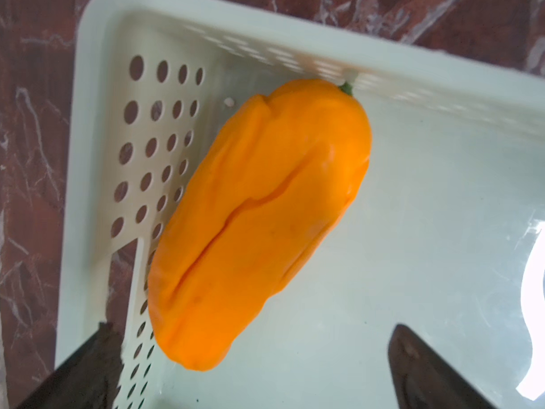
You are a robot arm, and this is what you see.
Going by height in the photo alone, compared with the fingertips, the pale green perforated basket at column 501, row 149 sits higher.
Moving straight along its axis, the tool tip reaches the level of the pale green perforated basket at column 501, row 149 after 63 mm.
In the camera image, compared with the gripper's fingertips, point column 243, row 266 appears higher.
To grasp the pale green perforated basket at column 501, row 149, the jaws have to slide right.
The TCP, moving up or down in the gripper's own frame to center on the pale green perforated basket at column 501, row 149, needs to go 33 mm up.
